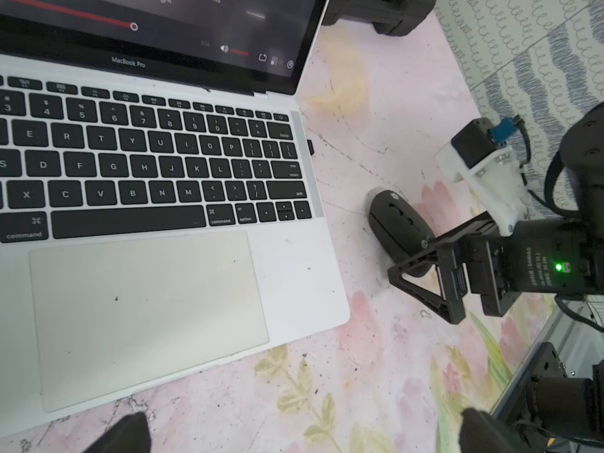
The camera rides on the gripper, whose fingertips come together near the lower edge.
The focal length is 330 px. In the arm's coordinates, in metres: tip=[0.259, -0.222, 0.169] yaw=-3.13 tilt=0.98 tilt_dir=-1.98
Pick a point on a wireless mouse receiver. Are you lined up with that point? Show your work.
Wireless mouse receiver: at (311, 147)
Where the gripper would land if lowered vertically: (184, 410)
Error right in the image ≈ 0.090 m
Error up in the image ≈ 0.219 m
Image right, in the arm's axes = (cos(yaw), sin(yaw)) = (cos(-3.13), sin(-3.13)) = (-1.000, -0.012)
Image up, in the arm's axes = (-sin(yaw), cos(yaw)) = (0.012, -1.000)
Move = error right · image right + error up · image up = 0.090 · (-1.000, -0.012) + 0.219 · (0.012, -1.000) = (-0.087, -0.220) m
Target = tip + move = (0.259, -0.222) + (-0.087, -0.220) = (0.172, -0.442) m
Length of the move = √((-0.087)² + (-0.220)²) = 0.237 m
Lined up (within 0.02 m)? 0.237 ≥ 0.02, so no
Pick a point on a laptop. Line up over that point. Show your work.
Laptop: at (145, 284)
Where the gripper would land if lowered vertically: (184, 410)
Error right in the image ≈ -0.036 m
Error up in the image ≈ 0.070 m
Image right, in the arm's axes = (cos(yaw), sin(yaw)) = (cos(-3.13), sin(-3.13)) = (-1.000, -0.012)
Image up, in the arm's axes = (-sin(yaw), cos(yaw)) = (0.012, -1.000)
Move = error right · image right + error up · image up = -0.036 · (-1.000, -0.012) + 0.070 · (0.012, -1.000) = (0.037, -0.070) m
Target = tip + move = (0.259, -0.222) + (0.037, -0.070) = (0.296, -0.292) m
Length of the move = √(0.037² + (-0.070)²) = 0.079 m
Already lined up (within 0.02 m)? 0.079 ≥ 0.02, so no
